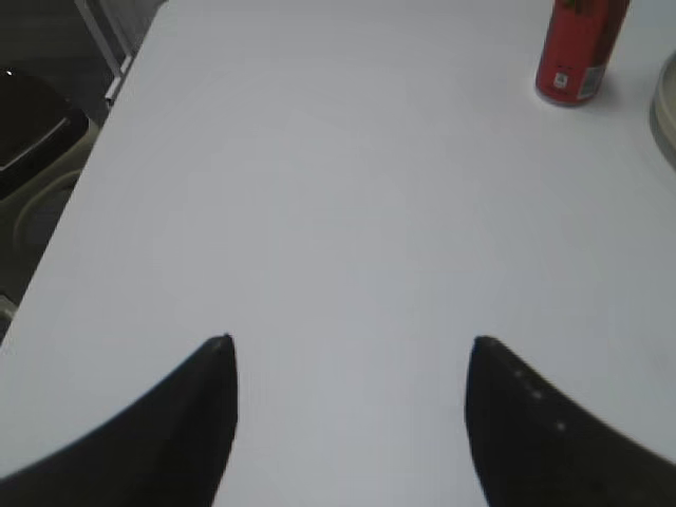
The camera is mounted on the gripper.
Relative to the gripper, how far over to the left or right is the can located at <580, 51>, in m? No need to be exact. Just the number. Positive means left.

-0.19

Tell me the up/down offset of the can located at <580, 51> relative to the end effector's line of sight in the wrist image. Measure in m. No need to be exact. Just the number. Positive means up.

0.06

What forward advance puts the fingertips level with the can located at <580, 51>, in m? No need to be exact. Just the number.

0.35

